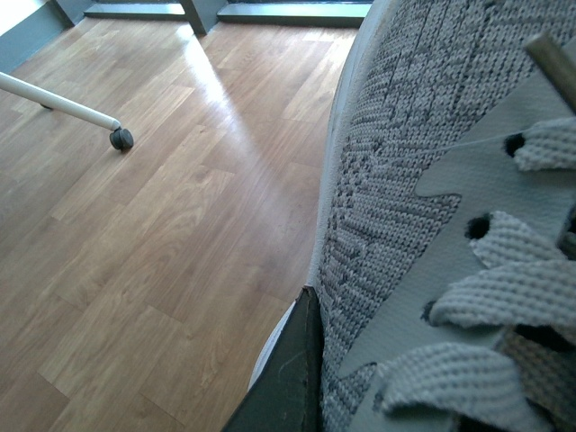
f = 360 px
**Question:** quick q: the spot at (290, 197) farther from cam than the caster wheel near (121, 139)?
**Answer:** no

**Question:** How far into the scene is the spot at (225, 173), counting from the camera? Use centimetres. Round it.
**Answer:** 82cm

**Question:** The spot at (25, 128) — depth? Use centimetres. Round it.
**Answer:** 122cm

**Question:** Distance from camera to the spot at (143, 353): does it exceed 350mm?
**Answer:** yes

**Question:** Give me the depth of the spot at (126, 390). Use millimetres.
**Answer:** 582mm

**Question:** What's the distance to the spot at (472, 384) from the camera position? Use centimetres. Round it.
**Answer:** 5cm

